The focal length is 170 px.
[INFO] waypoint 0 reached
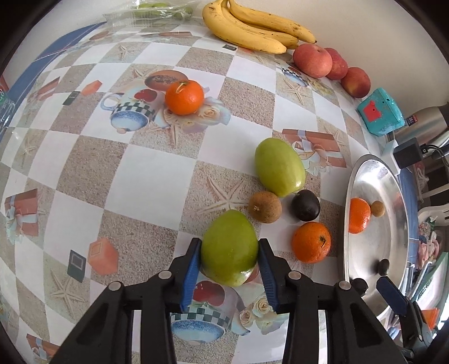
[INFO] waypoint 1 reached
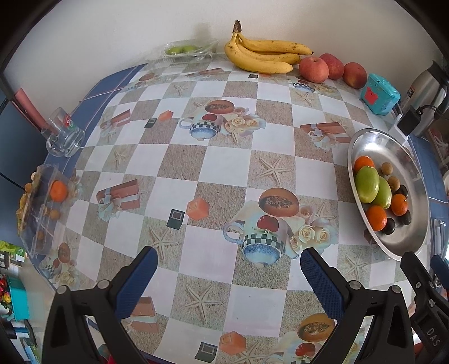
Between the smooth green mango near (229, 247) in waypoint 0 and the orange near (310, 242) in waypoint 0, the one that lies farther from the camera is the orange.
